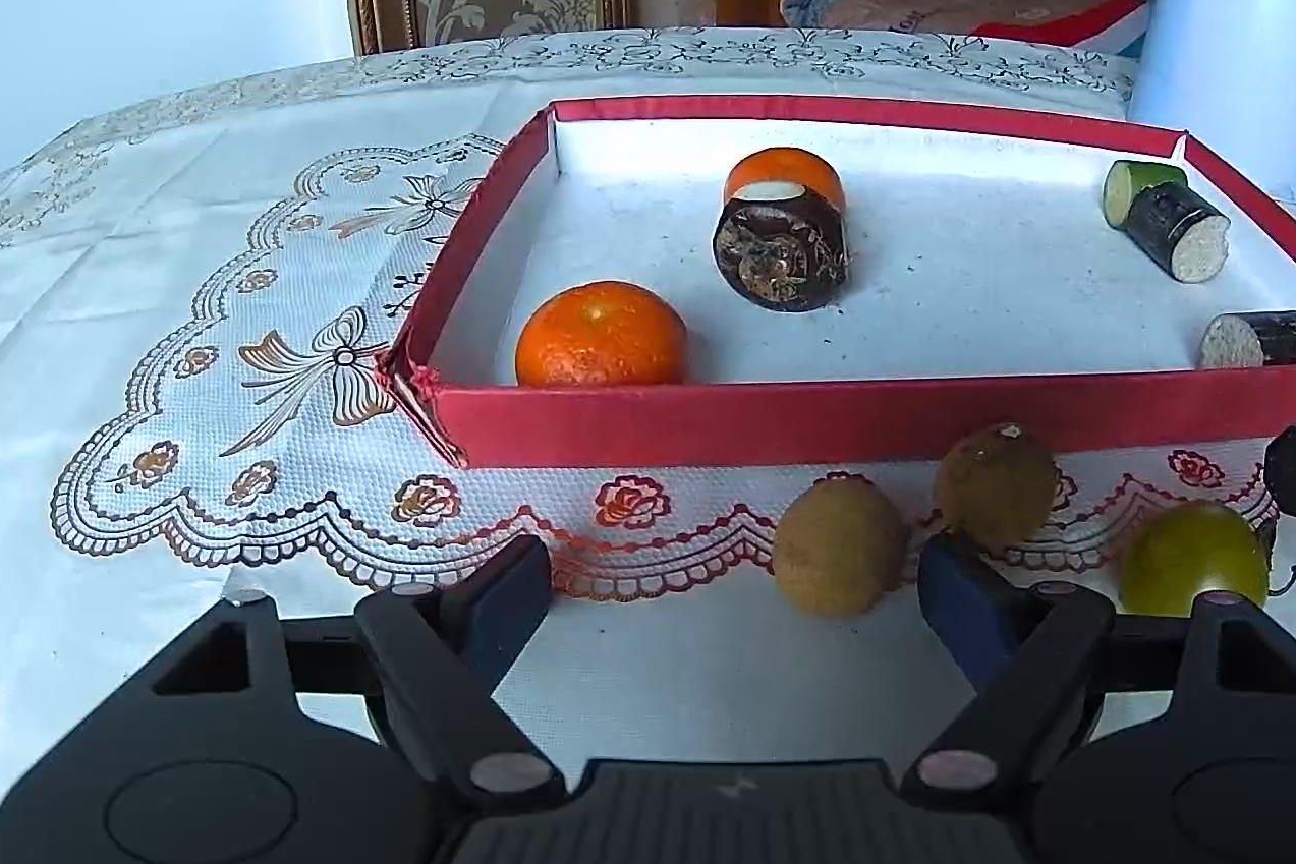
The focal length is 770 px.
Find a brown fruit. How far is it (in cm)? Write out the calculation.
Position in the image: (842, 535)
Opposite edges: (784, 596), (891, 501)
Span in pixels = √((891 - 784)² + (596 - 501)²) = 143 px
Physical span ≈ 2.9 cm
Depth = focal length · physical span / span in pixels = 770 · 2.9 / 143 = 15.6 cm
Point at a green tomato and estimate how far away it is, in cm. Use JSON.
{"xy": [1192, 550], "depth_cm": 13.6}
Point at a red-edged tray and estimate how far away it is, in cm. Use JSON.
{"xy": [995, 301], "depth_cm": 25.4}
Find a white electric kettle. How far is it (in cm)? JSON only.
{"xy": [1249, 62], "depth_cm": 34.3}
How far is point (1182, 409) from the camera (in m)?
0.185
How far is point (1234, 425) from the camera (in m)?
0.193
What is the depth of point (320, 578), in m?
0.156
